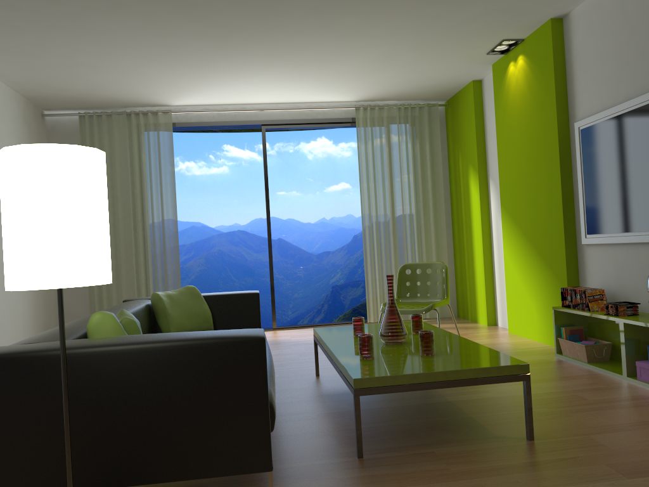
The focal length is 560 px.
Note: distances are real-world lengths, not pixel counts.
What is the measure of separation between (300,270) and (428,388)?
10427 mm

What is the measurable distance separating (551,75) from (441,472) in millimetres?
3444

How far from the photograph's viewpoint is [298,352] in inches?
199

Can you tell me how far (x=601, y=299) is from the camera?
3.92m

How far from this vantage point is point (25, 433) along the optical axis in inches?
73.3

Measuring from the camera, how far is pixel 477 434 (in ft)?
8.73

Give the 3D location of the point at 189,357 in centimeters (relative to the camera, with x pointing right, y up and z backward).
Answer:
(-47, -39, -194)

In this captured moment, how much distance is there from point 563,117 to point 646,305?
1604 mm

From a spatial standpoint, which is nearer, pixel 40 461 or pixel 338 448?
pixel 40 461

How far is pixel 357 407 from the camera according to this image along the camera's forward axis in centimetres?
244

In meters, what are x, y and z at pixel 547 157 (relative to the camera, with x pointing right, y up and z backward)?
(1.83, 0.70, -4.59)

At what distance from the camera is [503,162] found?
17.7ft

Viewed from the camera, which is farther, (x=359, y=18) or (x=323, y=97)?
(x=323, y=97)

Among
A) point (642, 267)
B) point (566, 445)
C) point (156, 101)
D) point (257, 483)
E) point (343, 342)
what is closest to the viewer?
point (257, 483)

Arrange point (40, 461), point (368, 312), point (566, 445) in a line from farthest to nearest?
point (368, 312) > point (566, 445) > point (40, 461)

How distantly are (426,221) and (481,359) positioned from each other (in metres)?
4.17

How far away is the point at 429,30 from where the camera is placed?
14.9 ft

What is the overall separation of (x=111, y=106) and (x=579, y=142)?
4776mm

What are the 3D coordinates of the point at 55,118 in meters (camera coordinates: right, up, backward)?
(-3.03, 1.40, -6.34)

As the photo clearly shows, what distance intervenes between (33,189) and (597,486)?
6.92 feet

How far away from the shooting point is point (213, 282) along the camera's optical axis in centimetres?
1251

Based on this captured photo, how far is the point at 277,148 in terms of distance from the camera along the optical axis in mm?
12852

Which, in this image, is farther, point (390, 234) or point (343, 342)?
point (390, 234)
